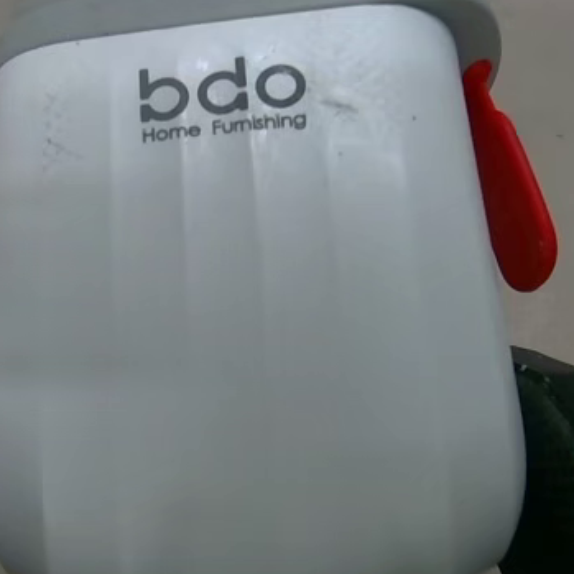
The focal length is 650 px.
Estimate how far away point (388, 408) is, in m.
0.065
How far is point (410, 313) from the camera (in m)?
0.068
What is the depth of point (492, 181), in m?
0.087
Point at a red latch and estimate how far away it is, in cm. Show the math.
Position in the image: (517, 211)
Edges: (467, 70), (539, 285)
Apparent size = sqrt((539 - 467)^2 + (285 - 70)^2) = 227 px
Physical size ≈ 3.0 cm
Depth = focal length * physical size / apparent size = 650 * 3.0 / 227 = 8.6 cm
